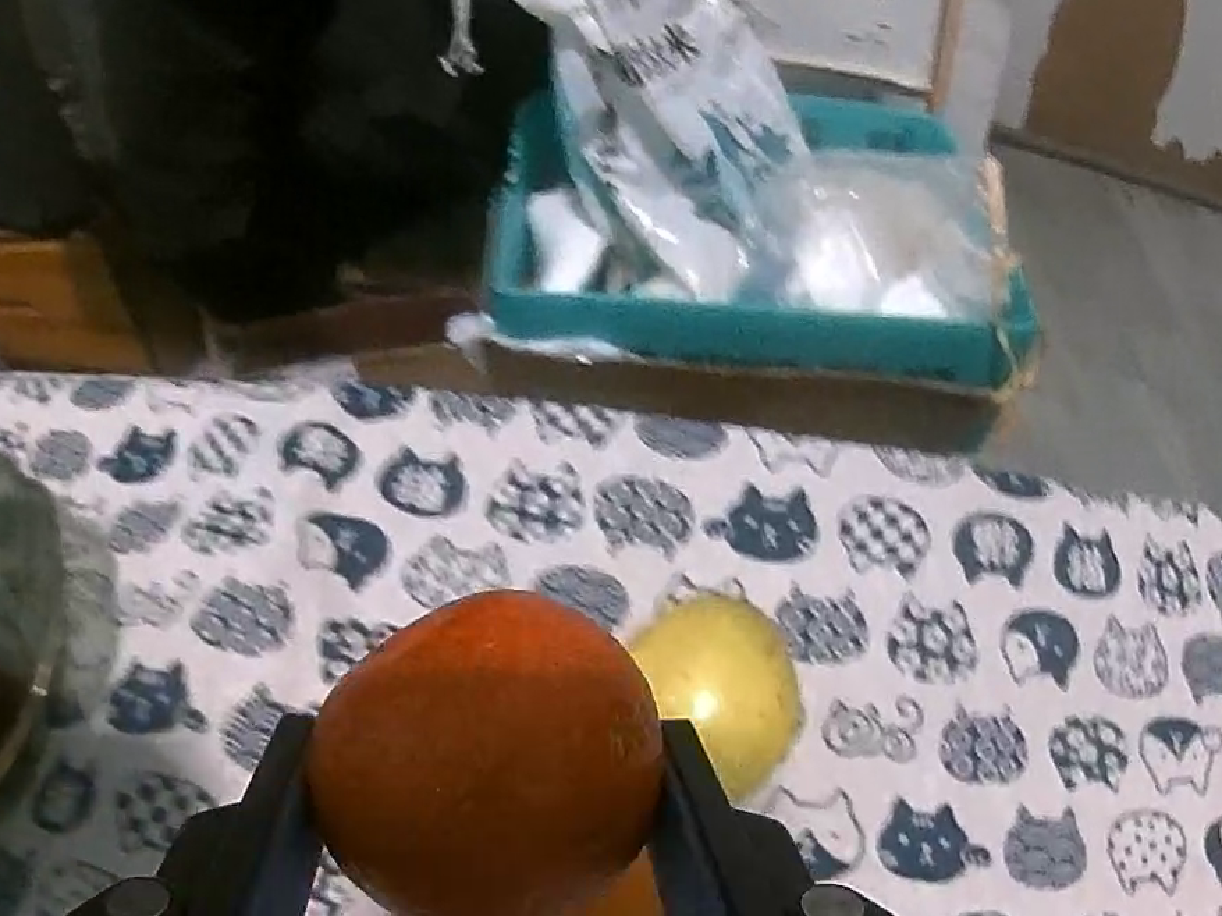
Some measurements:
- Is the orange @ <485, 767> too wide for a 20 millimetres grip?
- Yes.
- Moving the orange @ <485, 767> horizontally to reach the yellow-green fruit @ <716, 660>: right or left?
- Right.
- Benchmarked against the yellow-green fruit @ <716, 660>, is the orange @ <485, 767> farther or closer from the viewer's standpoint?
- Closer.
